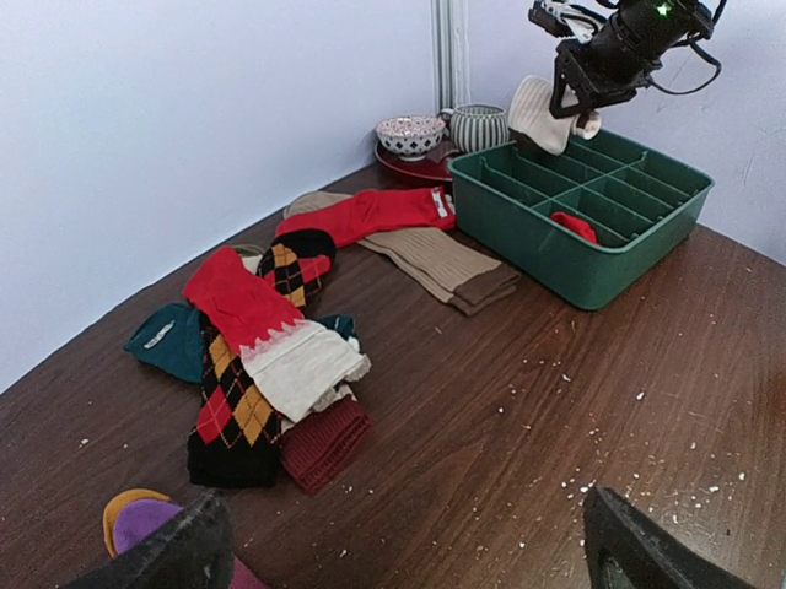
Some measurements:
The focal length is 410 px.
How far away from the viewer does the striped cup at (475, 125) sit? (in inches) roughly 24 in
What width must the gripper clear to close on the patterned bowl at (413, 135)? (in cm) roughly 10 cm
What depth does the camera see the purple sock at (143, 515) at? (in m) roughly 0.23 m
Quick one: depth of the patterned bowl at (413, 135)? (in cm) roughly 60 cm
